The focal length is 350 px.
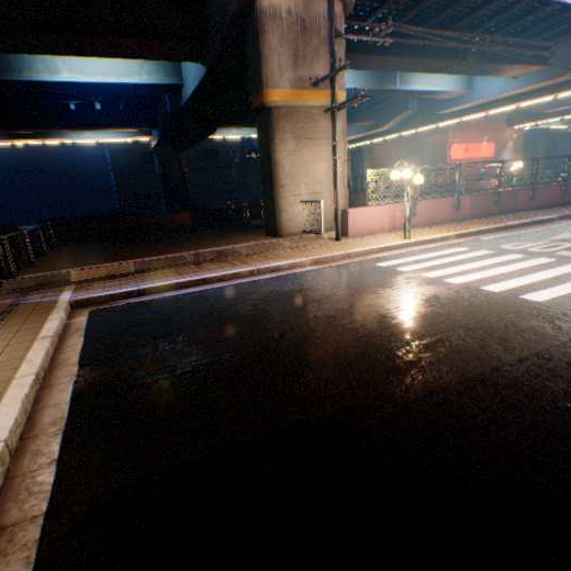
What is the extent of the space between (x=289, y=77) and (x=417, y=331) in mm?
10551

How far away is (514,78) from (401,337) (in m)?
29.1

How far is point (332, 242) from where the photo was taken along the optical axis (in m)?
12.2

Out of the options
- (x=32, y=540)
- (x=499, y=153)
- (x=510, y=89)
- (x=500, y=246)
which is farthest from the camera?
(x=499, y=153)

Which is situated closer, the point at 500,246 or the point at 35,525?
the point at 35,525

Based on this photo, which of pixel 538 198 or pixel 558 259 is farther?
pixel 538 198

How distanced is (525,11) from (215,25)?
16676 millimetres

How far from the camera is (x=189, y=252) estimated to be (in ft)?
38.2

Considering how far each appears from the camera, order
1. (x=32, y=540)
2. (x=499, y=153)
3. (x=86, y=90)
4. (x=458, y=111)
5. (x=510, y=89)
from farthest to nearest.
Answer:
(x=499, y=153)
(x=458, y=111)
(x=510, y=89)
(x=86, y=90)
(x=32, y=540)

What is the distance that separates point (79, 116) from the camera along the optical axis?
26.6 m

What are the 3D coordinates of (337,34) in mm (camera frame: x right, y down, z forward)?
(1535, -7471, 10829)

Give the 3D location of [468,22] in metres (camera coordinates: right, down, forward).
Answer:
(9.48, -13.66, 19.25)

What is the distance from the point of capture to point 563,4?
1827 centimetres

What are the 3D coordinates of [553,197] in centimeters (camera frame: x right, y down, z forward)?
(1267, -415, 1742)

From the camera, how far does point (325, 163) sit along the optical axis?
529 inches

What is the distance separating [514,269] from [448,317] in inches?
141

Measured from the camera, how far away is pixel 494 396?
349 cm

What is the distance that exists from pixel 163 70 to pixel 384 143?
112 ft

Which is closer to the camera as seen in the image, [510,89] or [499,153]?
[510,89]

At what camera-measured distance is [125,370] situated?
4521mm

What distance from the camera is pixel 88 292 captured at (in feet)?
26.1

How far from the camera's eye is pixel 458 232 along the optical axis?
485 inches

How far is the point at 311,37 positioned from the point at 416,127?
2666 cm
